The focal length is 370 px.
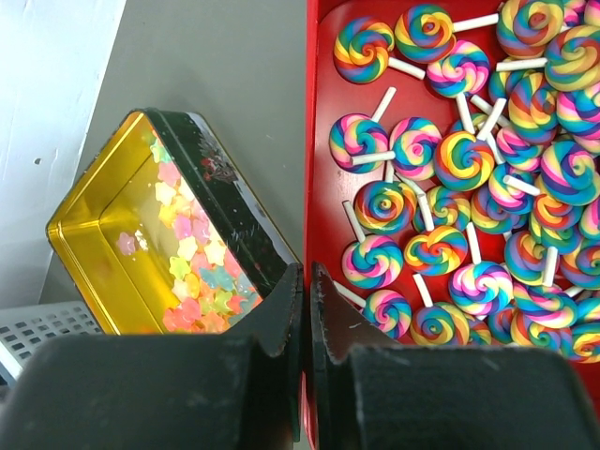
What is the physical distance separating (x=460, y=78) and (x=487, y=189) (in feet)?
0.165

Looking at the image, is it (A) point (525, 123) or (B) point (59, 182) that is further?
(B) point (59, 182)

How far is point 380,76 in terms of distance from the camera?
0.160 m

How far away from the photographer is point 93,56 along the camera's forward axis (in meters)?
0.307

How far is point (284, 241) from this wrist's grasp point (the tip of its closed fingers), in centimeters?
12.7

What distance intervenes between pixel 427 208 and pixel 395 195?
0.055ft

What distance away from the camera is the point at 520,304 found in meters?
0.171

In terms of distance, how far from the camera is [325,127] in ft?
0.557

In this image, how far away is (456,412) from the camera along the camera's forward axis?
30 millimetres

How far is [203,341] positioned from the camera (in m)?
0.034

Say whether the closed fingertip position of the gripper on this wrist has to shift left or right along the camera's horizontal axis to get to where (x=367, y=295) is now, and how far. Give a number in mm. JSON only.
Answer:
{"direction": "right", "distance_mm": 30}

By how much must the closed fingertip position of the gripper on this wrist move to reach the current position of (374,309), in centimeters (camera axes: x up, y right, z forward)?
(-2.2, 3.3, 3.0)

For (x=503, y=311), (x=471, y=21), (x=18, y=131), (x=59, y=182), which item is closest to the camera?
(x=471, y=21)

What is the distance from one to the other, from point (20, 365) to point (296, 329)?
0.309 meters

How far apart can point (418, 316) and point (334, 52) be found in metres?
0.129

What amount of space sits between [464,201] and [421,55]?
2.67 inches

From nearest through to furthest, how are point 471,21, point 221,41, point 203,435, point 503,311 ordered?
point 203,435 → point 471,21 → point 503,311 → point 221,41

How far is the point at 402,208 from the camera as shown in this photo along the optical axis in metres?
0.169

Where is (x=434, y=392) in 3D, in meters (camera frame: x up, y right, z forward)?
(-0.014, 0.011, 0.031)

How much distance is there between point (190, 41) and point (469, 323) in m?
0.270

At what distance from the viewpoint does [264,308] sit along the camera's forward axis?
0.318 feet

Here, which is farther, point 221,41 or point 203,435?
point 221,41

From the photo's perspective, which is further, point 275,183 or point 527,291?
point 275,183

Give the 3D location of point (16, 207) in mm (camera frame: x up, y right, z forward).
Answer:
(17, -274, 344)

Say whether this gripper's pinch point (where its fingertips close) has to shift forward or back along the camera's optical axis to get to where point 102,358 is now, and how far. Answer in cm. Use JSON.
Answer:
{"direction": "back", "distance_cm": 11.6}

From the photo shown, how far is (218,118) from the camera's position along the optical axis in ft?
0.918

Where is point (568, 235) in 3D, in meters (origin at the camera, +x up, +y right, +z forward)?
(-0.004, 0.116, 0.159)
